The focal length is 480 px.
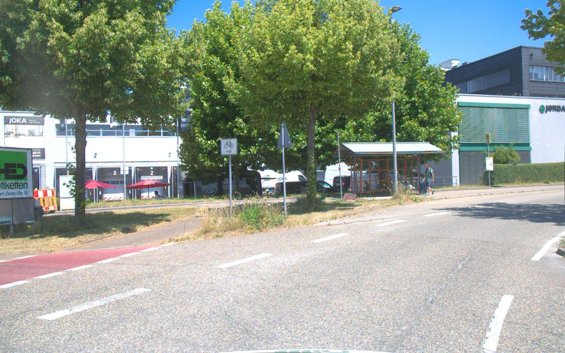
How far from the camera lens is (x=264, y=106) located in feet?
53.2

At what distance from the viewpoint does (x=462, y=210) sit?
16331 mm

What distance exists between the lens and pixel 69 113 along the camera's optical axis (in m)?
14.3

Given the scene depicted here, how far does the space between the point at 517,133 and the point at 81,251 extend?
37528mm

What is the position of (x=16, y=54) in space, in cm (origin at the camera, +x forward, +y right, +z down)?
(1233, -703, -296)

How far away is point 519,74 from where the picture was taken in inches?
2539

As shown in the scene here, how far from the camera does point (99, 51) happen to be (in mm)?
11824

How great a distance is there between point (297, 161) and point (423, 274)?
70.3 ft

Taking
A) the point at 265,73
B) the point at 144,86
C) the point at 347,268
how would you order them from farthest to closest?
the point at 265,73, the point at 144,86, the point at 347,268

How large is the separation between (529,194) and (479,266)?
2000 cm

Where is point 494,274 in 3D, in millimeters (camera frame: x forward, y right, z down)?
(6989, 3053, 1415)

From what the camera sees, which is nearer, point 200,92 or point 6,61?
point 6,61

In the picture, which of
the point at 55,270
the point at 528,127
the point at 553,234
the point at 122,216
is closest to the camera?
the point at 55,270

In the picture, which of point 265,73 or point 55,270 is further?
point 265,73

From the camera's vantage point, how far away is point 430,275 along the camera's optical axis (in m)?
7.02

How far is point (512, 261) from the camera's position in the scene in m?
7.91

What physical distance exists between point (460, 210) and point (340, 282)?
11.4 m

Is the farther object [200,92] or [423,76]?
[423,76]

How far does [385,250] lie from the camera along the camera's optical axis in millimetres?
9134

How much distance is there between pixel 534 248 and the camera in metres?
9.05

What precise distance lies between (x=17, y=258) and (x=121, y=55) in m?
5.38

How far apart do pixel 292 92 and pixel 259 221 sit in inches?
213

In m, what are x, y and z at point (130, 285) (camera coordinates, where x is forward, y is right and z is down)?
(6.78, -2.23, 1.52)
